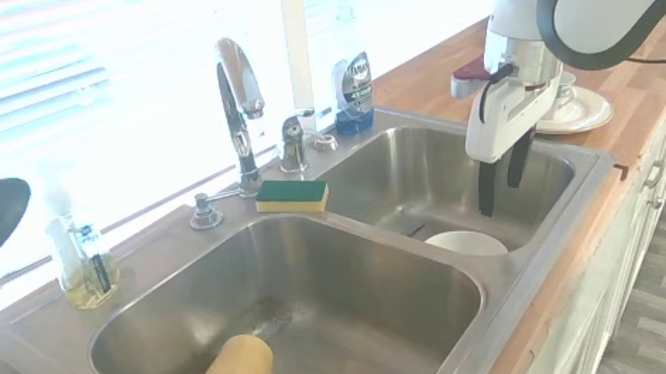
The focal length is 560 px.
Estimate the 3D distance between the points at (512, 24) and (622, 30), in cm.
14.8
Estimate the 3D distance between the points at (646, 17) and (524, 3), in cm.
14.8
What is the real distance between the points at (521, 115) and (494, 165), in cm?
6.6
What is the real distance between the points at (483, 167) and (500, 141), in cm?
5.8
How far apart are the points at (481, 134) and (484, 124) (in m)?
0.012
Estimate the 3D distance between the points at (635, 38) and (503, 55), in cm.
16.4
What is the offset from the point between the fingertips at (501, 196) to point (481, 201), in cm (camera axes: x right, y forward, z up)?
-3.3, -4.1, -0.7
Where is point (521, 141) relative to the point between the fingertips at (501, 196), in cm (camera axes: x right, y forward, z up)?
2.4, -1.0, 7.3
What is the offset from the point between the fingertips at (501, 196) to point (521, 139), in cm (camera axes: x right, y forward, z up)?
2.4, -1.2, 7.6
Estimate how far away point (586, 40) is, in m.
0.478
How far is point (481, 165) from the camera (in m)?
0.670
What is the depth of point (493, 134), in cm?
59.8
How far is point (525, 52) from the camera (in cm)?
59.6
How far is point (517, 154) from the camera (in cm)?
75.0
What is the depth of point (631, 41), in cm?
47.2
